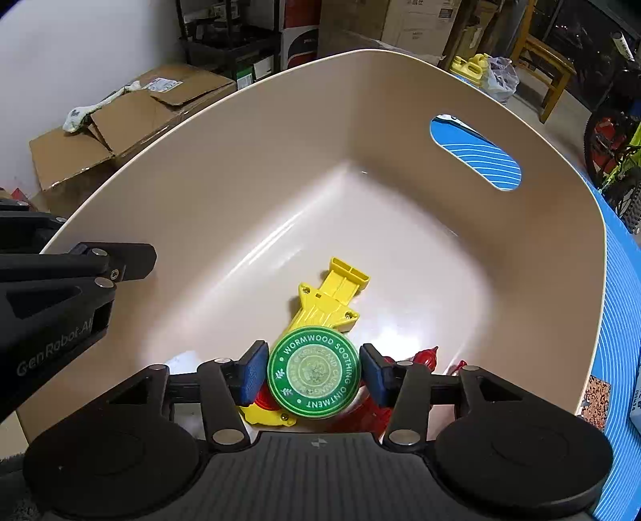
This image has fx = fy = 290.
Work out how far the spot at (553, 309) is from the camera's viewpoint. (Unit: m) 0.138
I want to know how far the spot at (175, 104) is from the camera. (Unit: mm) 609
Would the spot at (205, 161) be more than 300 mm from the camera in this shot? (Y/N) N.
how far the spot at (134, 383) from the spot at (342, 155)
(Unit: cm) 23.2
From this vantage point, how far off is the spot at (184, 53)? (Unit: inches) 30.0
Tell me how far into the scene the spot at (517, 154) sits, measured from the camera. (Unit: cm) 16.4
